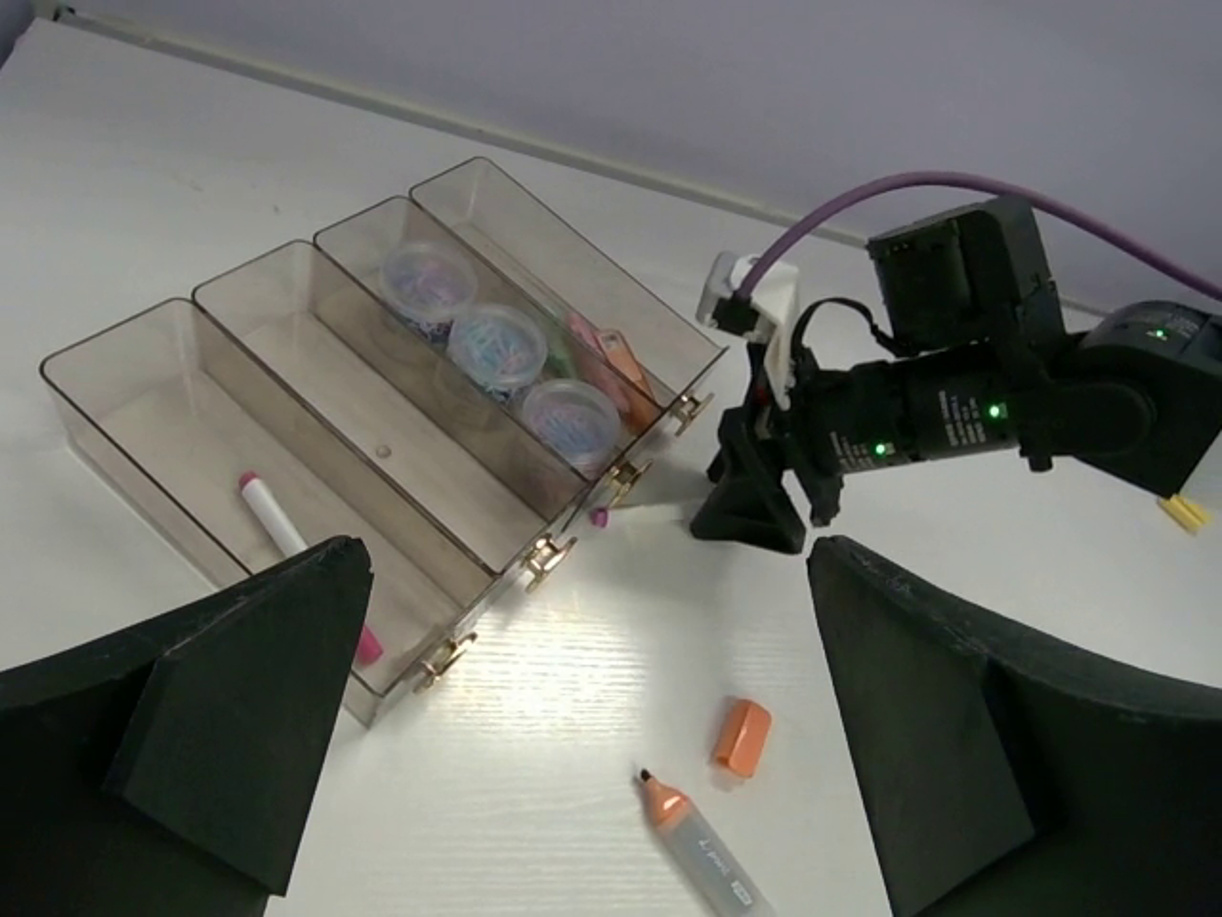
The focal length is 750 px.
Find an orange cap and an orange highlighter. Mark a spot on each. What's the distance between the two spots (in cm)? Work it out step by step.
Orange cap: pixel (745, 734), depth ~ 42.2 cm
Orange highlighter: pixel (707, 860), depth ~ 38.2 cm
Gap across the image ~ 5.7 cm
Depth gap = 42.2 - 38.2 = 4.0 cm
Total distance = sqrt(gap across the image**2 + depth gap**2) = sqrt(5.7**2 + 4.0**2) = 7.0 cm
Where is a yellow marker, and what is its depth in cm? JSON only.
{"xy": [1190, 516], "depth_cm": 70.3}
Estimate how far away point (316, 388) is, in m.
0.452
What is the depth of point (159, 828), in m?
0.084
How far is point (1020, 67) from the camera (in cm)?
64.0
